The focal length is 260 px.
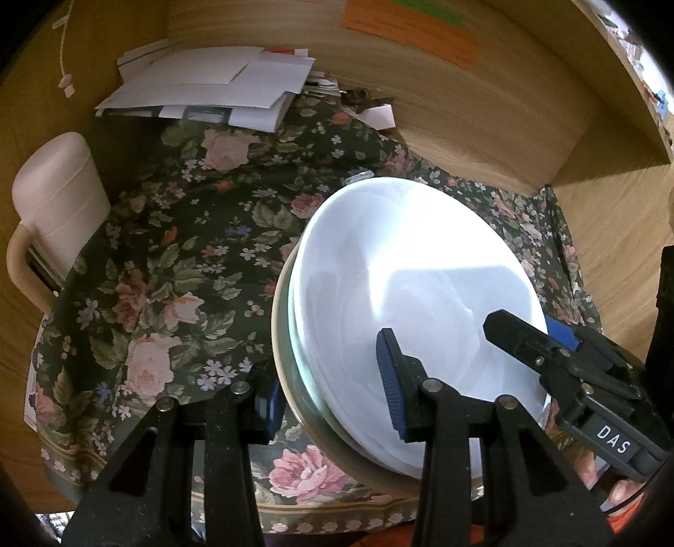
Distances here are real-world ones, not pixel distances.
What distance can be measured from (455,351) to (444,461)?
10.5 centimetres

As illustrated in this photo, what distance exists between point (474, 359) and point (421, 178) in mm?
342

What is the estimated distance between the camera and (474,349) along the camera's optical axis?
0.460 feet

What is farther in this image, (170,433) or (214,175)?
(214,175)

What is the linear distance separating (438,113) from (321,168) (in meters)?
0.23

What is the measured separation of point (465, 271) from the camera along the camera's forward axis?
0.498 ft

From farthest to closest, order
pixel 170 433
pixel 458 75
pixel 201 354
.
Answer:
pixel 458 75 > pixel 201 354 > pixel 170 433

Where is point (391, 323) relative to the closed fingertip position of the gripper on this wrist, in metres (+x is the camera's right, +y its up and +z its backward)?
(0.031, 0.006, -0.008)

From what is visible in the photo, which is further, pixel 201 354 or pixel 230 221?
pixel 230 221

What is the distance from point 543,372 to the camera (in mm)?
84

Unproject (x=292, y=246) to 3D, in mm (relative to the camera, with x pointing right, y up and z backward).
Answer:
(-43, 24, -248)

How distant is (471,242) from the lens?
0.15m

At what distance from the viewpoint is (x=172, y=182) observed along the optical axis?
0.24m

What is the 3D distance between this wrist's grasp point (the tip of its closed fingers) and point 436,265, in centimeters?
7.8

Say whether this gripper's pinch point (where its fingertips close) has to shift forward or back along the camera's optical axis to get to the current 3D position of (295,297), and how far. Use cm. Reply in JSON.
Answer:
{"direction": "back", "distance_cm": 4.2}

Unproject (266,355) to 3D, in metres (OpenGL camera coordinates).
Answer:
(-0.051, -0.062, -0.178)

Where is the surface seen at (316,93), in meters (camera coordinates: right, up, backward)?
(-0.022, 0.191, -0.228)

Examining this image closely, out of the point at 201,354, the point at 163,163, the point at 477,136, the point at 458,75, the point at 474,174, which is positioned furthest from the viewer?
the point at 474,174

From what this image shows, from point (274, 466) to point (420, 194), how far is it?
198 millimetres

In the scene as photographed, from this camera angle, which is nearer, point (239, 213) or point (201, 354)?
point (201, 354)

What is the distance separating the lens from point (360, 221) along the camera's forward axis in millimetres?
129

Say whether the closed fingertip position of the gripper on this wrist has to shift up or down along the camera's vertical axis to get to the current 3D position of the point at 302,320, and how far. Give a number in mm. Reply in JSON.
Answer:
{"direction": "up", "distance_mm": 19}

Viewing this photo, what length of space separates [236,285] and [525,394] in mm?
223

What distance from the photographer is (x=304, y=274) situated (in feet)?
0.31

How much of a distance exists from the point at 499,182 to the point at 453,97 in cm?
22.0

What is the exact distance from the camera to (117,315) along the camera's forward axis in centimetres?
16.5

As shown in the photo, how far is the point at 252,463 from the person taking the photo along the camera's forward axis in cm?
13.4
